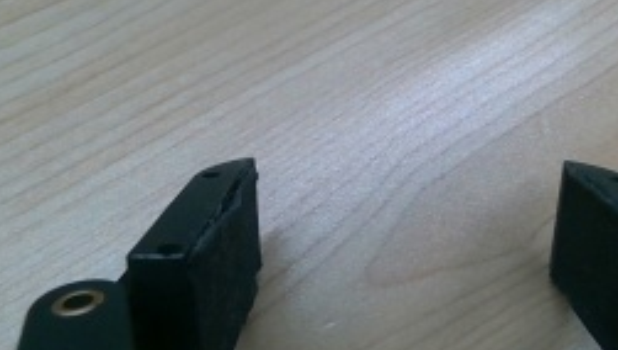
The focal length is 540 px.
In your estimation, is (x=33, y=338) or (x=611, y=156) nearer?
(x=33, y=338)

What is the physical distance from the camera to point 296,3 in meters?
0.142

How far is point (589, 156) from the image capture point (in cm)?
11.5

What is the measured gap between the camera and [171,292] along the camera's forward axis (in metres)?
0.068

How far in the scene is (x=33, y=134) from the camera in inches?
5.05

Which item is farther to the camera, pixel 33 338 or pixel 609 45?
pixel 609 45

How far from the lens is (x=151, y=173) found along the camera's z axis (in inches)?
4.77

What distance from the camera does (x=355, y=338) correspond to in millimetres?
102

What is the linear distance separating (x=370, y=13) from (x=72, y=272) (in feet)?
0.304

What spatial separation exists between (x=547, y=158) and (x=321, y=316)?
2.40 inches

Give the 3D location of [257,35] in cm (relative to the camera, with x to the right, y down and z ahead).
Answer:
(-1.3, -3.6, 13.8)

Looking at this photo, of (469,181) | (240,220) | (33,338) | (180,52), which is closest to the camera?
(33,338)

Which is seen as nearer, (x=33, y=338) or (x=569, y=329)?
(x=33, y=338)

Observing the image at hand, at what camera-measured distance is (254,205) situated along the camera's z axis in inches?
3.61

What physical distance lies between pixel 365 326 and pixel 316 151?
40 mm

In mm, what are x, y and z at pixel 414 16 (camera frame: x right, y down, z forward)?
(28, -42, 138)

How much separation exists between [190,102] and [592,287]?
9.4cm

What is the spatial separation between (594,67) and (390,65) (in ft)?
0.167

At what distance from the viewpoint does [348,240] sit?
0.111 meters

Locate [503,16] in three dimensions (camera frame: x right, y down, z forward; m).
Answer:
(0.051, -0.042, 0.136)

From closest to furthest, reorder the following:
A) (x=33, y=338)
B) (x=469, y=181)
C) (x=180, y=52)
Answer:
(x=33, y=338), (x=469, y=181), (x=180, y=52)

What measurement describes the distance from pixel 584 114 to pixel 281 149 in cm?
7.1

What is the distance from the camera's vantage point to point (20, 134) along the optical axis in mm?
128
